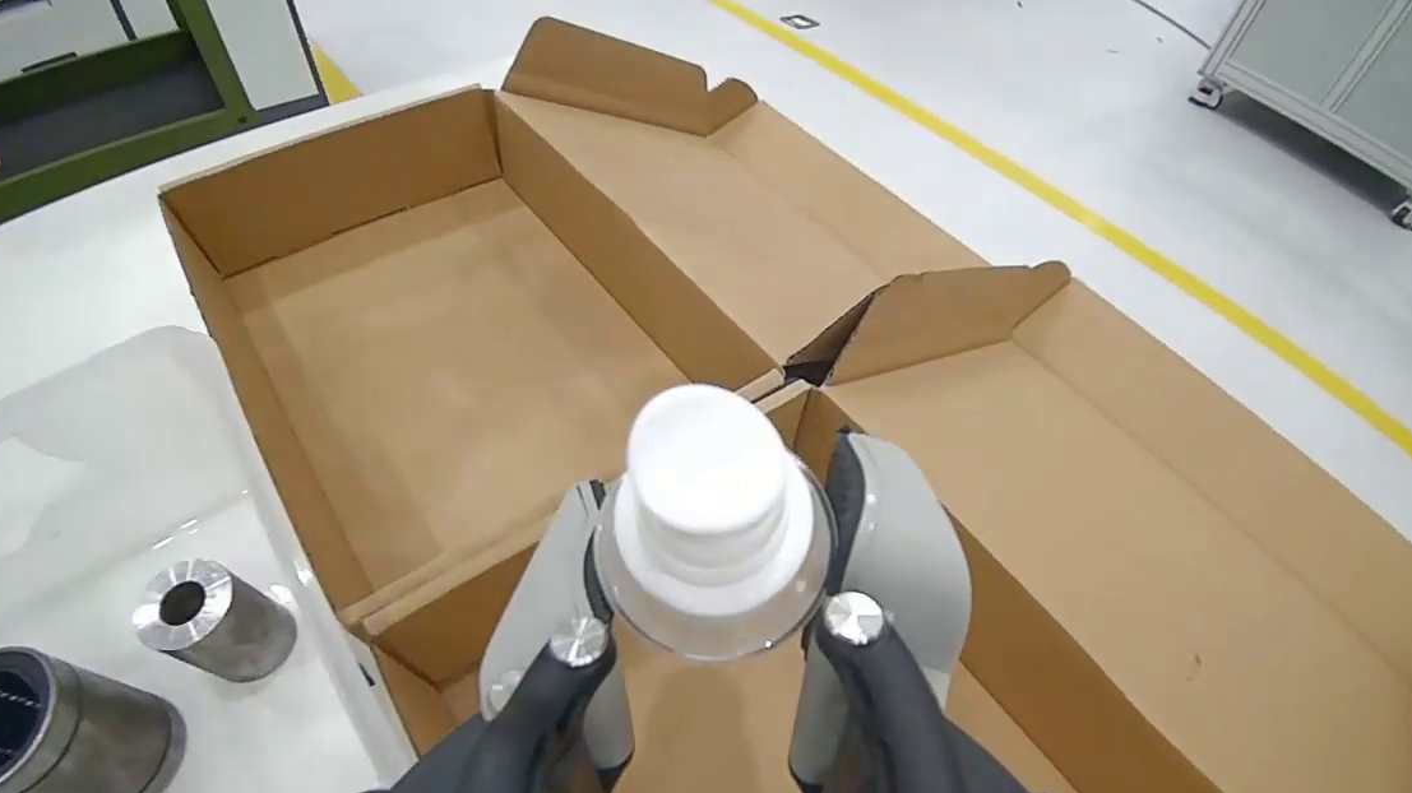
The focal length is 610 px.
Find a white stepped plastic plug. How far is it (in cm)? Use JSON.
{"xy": [702, 460], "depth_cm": 8.4}
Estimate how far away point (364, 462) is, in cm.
32.5
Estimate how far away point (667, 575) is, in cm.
9.0
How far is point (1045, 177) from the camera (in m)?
1.752
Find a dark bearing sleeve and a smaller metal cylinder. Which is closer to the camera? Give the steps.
Dark bearing sleeve: at (55, 736), depth ~ 19.4 cm
Smaller metal cylinder: at (214, 616), depth ~ 23.3 cm
Comparison: 19.4 < 23.3
Closer to the camera: dark bearing sleeve
